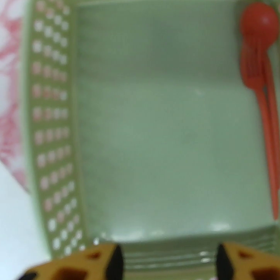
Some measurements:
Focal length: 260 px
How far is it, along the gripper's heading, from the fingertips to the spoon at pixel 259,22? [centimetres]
16.5 cm.

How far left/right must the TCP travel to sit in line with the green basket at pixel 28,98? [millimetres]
92 mm left.

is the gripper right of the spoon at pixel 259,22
No.

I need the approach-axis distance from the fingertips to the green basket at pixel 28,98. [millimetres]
80 mm.

